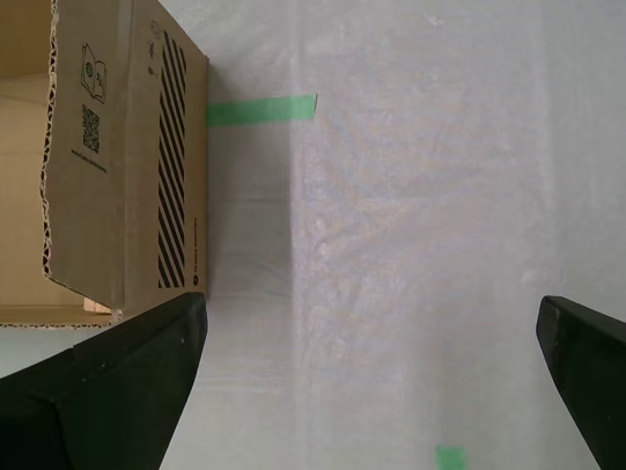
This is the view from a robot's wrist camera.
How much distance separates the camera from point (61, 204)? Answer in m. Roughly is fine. 0.18 metres.
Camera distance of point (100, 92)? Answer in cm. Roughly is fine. 21 centimetres.
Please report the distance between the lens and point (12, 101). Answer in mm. 391 millimetres.
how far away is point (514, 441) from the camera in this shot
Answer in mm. 297 millimetres.
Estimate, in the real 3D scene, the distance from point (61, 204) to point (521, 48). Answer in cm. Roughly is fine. 32 centimetres.
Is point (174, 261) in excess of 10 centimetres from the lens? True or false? True.
